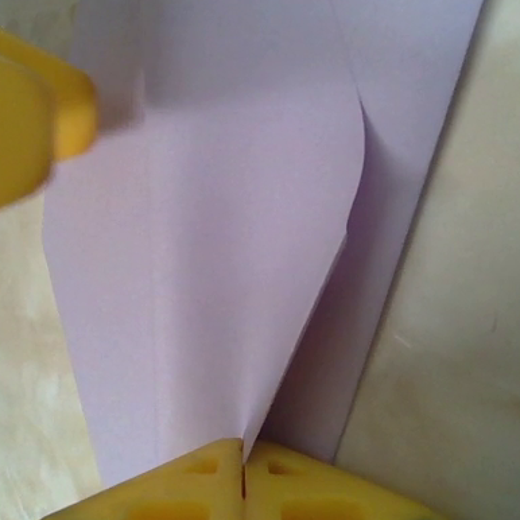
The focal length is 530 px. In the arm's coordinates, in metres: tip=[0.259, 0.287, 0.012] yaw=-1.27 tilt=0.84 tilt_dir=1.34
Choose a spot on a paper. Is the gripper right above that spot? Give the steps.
Paper: pixel (194, 232)
Where the gripper would land: (256, 462)
Offset right in the picture ≈ -0.011 m
Offset up in the picture ≈ 0.041 m
Picture right, in the arm's axes = (cos(yaw), sin(yaw)) = (cos(-1.27), sin(-1.27)) = (0.296, -0.955)
Picture up, in the arm's axes = (-sin(yaw), cos(yaw)) = (0.955, 0.296)
Move = offset right * picture right + offset up * picture up = -0.011 * (0.296, -0.955) + 0.041 * (0.955, 0.296) = (0.036, 0.023) m
Target = tip + move = (0.259, 0.287) + (0.036, 0.023) = (0.295, 0.310) m
Distance to move = sqrt(0.036^2 + 0.023^2) = 0.043 m
Lined up (within 0.02 m)? 0.043 >= 0.02, so no
